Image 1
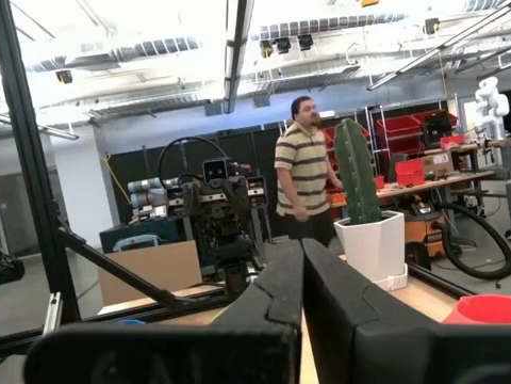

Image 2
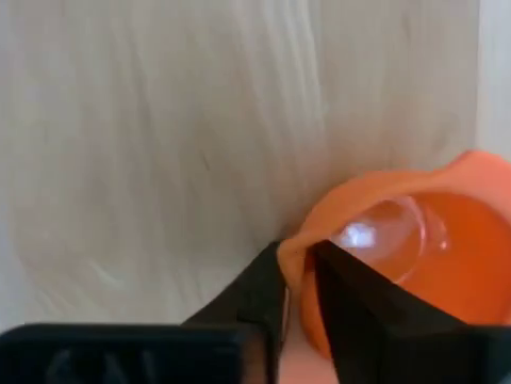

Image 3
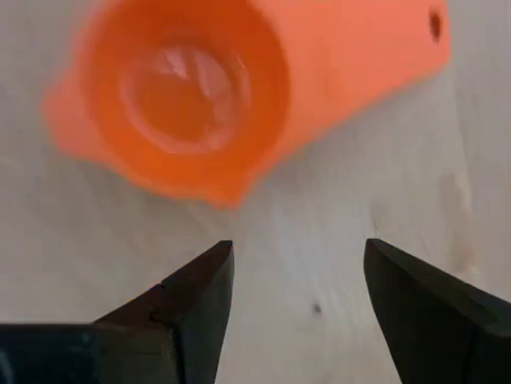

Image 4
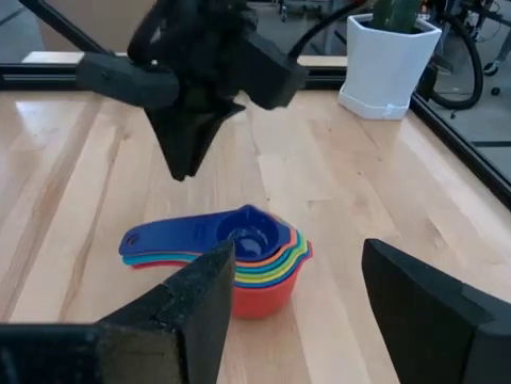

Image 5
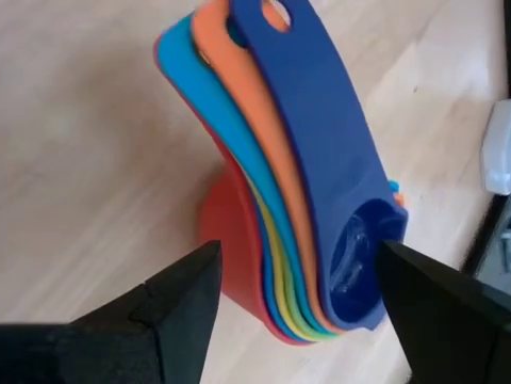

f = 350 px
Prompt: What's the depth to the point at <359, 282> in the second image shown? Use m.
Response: From where the picture was taken, the point at <359, 282> in the second image shown is about 0.07 meters away.

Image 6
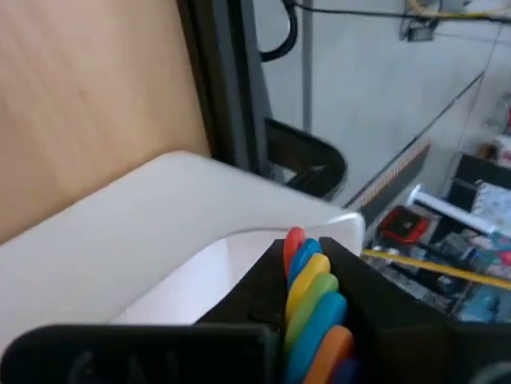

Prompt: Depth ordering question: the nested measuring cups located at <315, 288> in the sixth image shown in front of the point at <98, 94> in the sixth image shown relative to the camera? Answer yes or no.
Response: Yes

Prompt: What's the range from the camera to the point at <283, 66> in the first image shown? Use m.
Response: From where the picture was taken, the point at <283, 66> in the first image shown is about 4.42 meters away.

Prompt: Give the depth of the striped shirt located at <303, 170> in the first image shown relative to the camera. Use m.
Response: Seen from the camera, the striped shirt located at <303, 170> in the first image shown lies at a depth of 2.58 meters.

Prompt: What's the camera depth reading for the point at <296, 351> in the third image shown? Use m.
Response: The point at <296, 351> in the third image shown sits 0.16 meters from the camera.

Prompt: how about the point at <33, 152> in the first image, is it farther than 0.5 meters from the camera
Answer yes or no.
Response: Yes

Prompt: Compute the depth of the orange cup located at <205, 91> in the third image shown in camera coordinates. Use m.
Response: The orange cup located at <205, 91> in the third image shown is at a depth of 0.12 meters.

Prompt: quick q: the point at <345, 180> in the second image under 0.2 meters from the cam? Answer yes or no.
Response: Yes

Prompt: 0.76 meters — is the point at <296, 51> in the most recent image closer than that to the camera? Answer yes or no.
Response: No

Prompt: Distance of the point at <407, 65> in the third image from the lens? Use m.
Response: The estimated depth of the point at <407, 65> in the third image from the camera is 0.13 meters.

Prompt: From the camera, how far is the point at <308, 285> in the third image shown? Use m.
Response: The point at <308, 285> in the third image shown appears at a camera distance of 0.15 meters.

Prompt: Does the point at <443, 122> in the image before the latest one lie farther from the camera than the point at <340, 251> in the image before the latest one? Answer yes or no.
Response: Yes

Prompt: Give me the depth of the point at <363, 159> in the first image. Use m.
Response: The camera depth at the point at <363, 159> in the first image is 0.71 meters.

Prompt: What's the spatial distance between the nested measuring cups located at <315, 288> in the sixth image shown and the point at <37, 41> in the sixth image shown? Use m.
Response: In the real scene, the nested measuring cups located at <315, 288> in the sixth image shown and the point at <37, 41> in the sixth image shown are separated by 0.10 meters, point to point.

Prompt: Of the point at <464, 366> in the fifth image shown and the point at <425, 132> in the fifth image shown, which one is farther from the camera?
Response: Given the point at <425, 132> in the fifth image shown and the point at <464, 366> in the fifth image shown, the farther one from the lens is the point at <425, 132> in the fifth image shown.

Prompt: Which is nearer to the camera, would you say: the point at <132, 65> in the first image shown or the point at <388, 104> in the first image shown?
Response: Comparing the point at <132, 65> in the first image shown with the point at <388, 104> in the first image shown, the nearer to the camera is the point at <132, 65> in the first image shown.

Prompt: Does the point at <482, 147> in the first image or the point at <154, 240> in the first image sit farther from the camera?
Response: For the point at <482, 147> in the first image versus the point at <154, 240> in the first image, the deeper object is the point at <482, 147> in the first image.

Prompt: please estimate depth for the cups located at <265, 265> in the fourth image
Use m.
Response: Seen from the camera, the cups located at <265, 265> in the fourth image lies at a depth of 0.26 meters.

